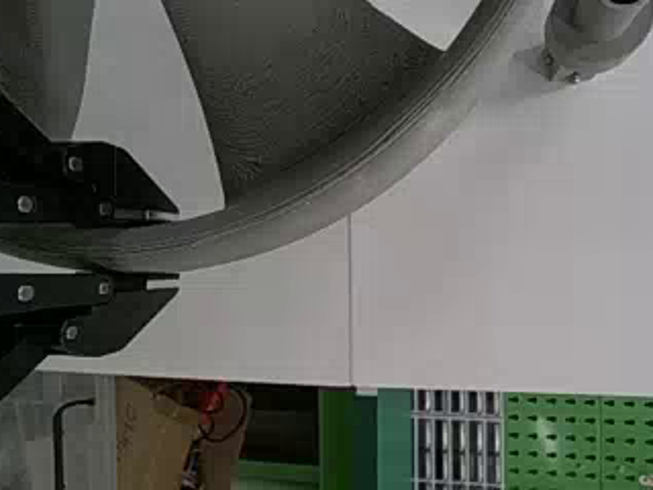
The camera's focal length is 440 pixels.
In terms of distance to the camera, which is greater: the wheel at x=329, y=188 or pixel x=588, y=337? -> pixel x=588, y=337
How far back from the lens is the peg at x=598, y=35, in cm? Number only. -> 29.0
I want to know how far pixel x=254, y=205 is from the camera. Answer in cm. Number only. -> 12.2
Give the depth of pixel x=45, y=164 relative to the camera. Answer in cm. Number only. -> 11.7
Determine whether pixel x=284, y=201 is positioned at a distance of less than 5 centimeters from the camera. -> no
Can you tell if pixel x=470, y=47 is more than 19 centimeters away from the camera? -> no
